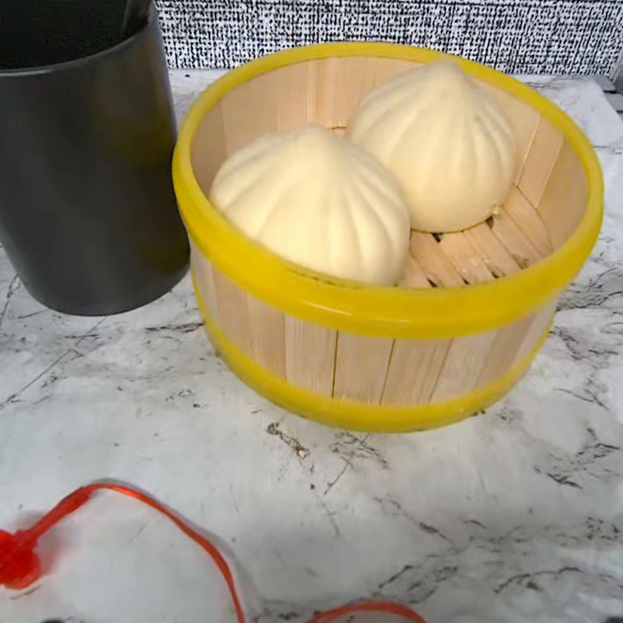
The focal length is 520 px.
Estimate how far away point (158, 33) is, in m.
0.180
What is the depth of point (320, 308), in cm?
15.7
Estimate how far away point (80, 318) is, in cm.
22.7
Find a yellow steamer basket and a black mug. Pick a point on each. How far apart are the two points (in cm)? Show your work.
Yellow steamer basket: at (376, 359), depth ≈ 16.7 cm
Black mug: at (44, 93), depth ≈ 15.8 cm
Offset in the image plane ≈ 12.6 cm
Depth offset = 16.7 - 15.8 = 0.9 cm
Straight-line distance = √(offset in the image plane² + depth offset²) = √(12.6² + 0.9²) = 12.6 cm
